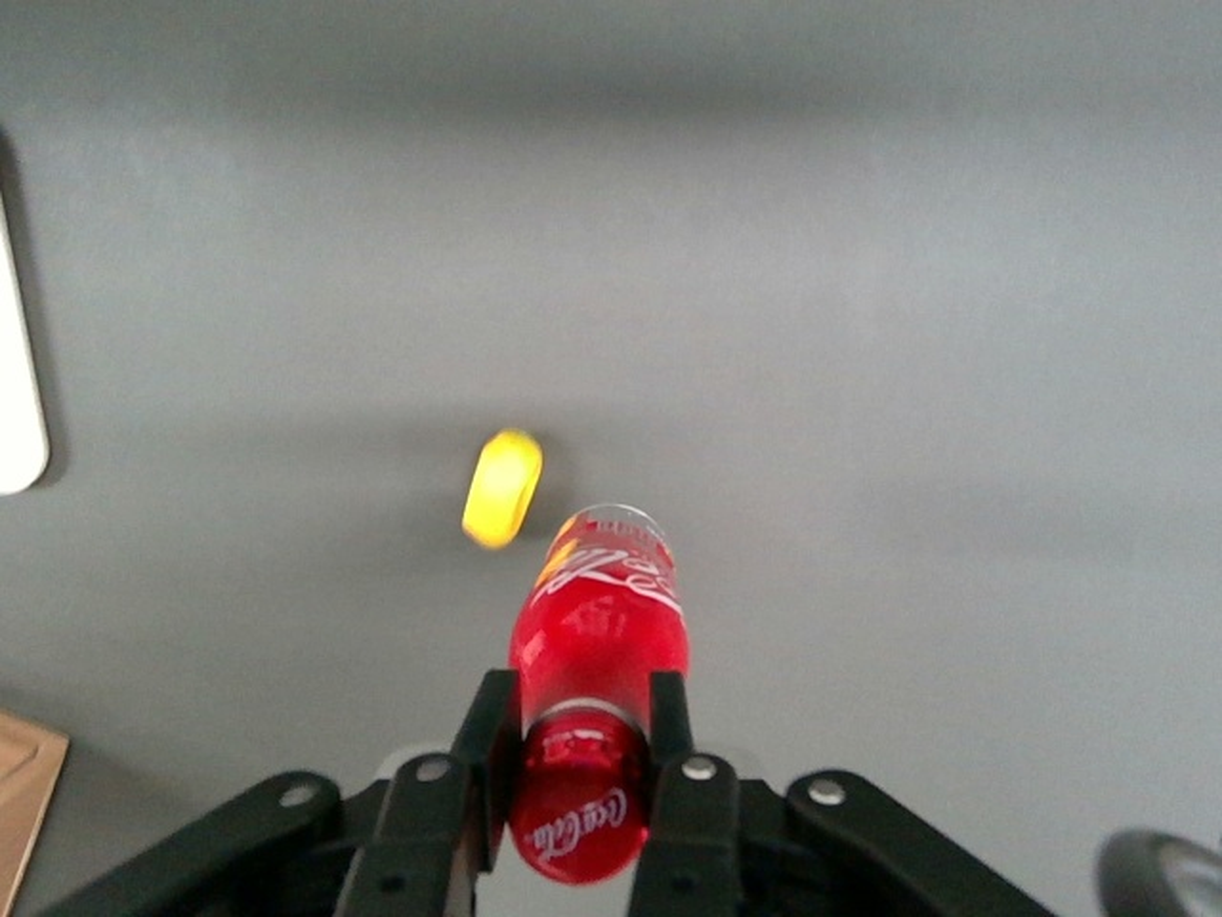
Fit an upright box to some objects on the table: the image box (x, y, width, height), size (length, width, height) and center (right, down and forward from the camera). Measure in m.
yellow plastic object: [462, 430, 80, 120]; [0.079, 0.042, 0.043]; [-0.075, 0.019, 0.520] m

